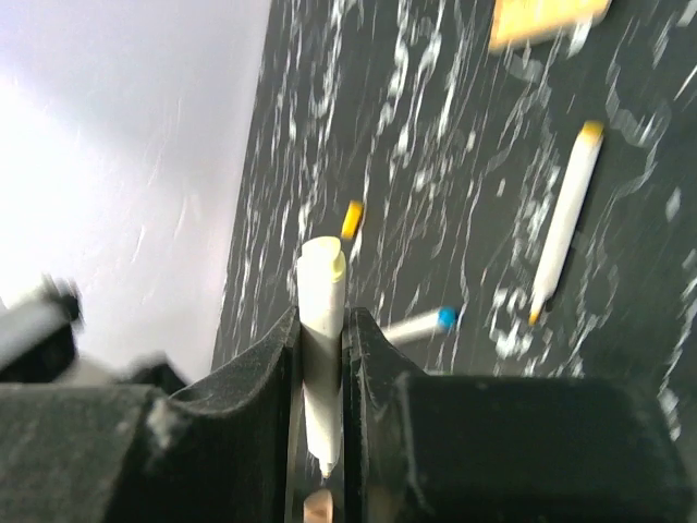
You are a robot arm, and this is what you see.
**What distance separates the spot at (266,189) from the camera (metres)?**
0.633 m

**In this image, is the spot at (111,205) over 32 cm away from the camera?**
yes

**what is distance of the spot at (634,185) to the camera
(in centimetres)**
21.9 cm

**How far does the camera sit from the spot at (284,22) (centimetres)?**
64.1 cm

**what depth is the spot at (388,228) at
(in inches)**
15.2 in

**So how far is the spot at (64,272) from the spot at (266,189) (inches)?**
13.3 in

